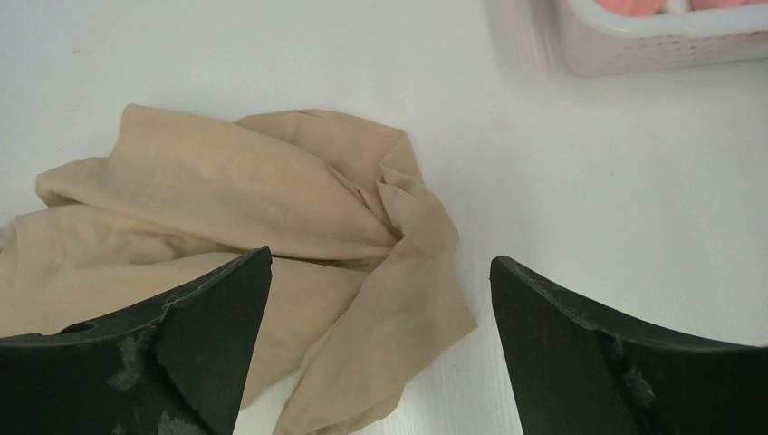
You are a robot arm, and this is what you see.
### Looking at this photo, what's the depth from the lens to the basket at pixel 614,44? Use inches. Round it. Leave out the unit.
10

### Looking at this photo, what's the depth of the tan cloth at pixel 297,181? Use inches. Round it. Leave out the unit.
13

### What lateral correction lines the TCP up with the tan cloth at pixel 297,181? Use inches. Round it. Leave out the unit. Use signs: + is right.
-3

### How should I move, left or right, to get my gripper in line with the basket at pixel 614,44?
right

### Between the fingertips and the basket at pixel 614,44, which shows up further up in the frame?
the basket at pixel 614,44

